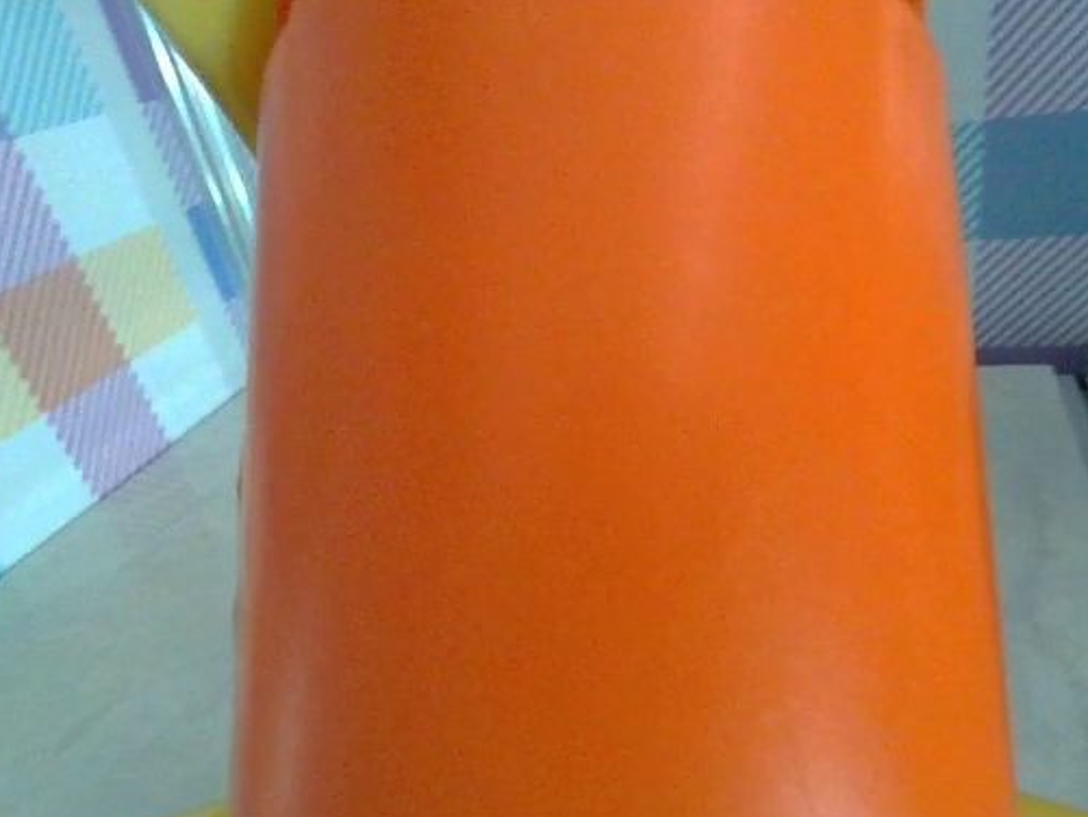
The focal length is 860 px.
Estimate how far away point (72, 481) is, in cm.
64.7
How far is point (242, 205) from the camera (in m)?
0.783
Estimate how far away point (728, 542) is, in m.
0.049
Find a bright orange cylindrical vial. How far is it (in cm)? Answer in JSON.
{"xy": [622, 709], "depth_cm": 4.7}
